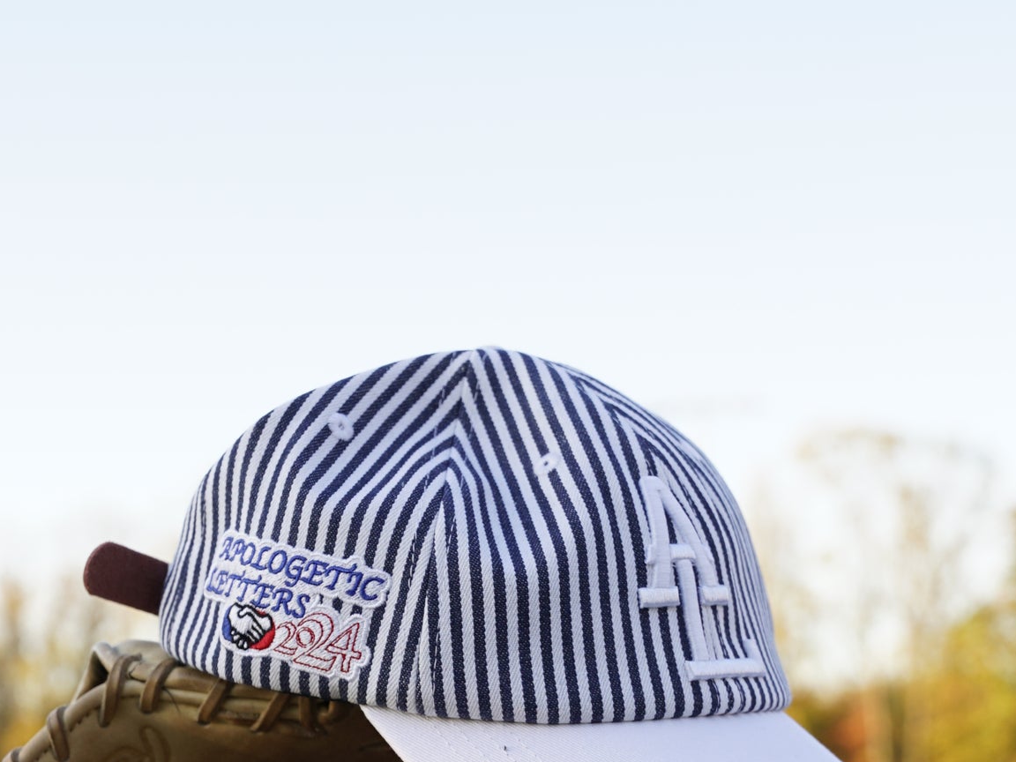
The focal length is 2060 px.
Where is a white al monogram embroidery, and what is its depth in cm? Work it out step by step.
Location: (689, 583)
Endpoints: (646, 474), (727, 678)
Apparent size = √((727 - 646)² + (678 - 474)²) = 219 px
True size ≈ 6.9 cm
Depth = focal length · true size / apparent size = 2060 · 6.9 / 219 = 64.9 cm
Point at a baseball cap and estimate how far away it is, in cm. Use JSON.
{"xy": [528, 628], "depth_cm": 62.1}
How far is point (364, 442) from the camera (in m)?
0.662
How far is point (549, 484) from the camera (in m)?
0.645
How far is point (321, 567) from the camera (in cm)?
63.5
